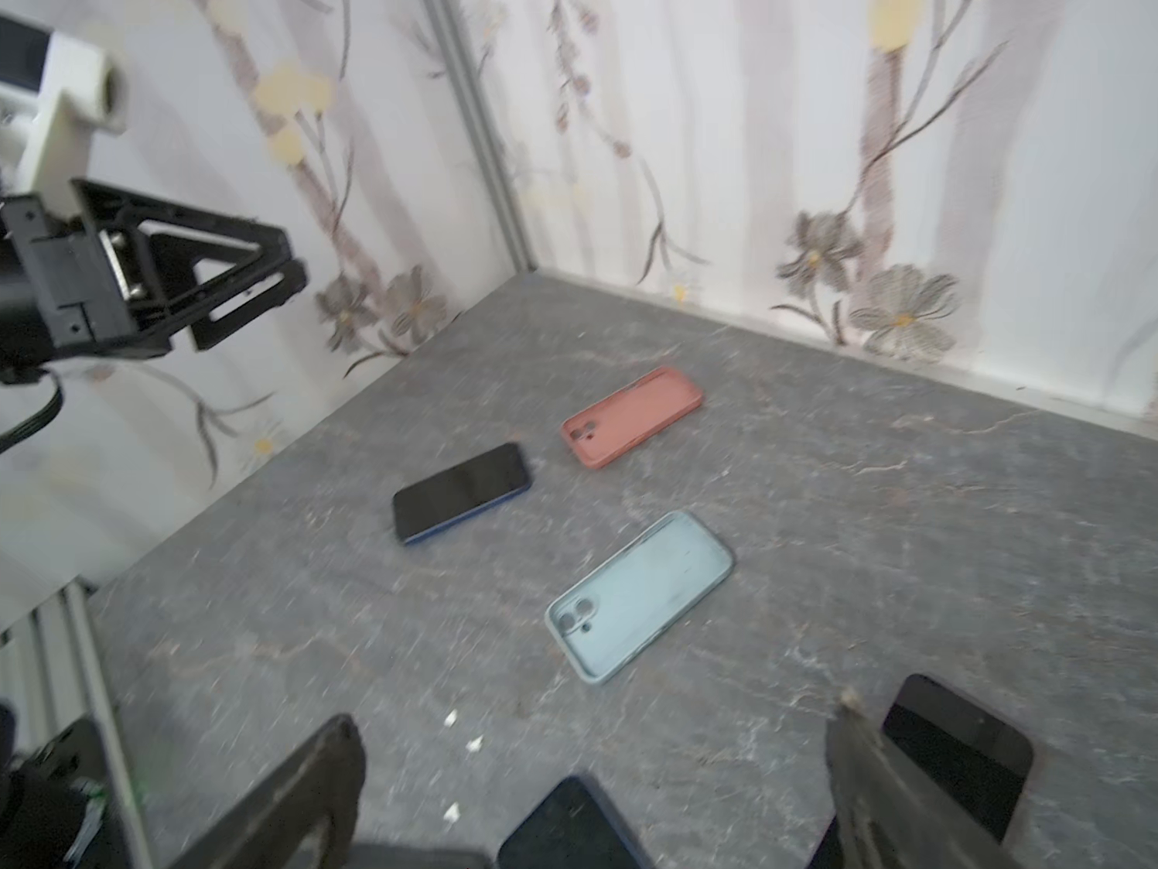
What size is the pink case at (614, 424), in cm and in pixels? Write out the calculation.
Physical size: about 15.2 cm
Edge pixels: (572, 451), (688, 379)
Apparent size = sqrt((688 - 572)^2 + (451 - 379)^2) = 137 px
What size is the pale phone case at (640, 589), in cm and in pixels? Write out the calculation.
Physical size: about 15.4 cm
Edge pixels: (566, 652), (709, 531)
Apparent size = sqrt((709 - 566)^2 + (652 - 531)^2) = 187 px
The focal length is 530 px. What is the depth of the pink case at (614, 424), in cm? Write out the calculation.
Depth = focal length * physical size / apparent size = 530 * 15.2 / 137 = 58.8 cm
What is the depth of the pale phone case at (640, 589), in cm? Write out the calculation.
Depth = focal length * physical size / apparent size = 530 * 15.4 / 187 = 43.6 cm
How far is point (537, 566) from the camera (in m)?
0.479
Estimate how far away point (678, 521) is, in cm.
47.2
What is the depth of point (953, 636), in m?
0.358
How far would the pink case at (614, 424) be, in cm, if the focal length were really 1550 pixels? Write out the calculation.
Depth = focal length * physical size / apparent size = 1550 * 15.2 / 137 = 172.0 cm
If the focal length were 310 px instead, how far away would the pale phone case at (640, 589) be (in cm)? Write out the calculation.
Depth = focal length * physical size / apparent size = 310 * 15.4 / 187 = 25.5 cm
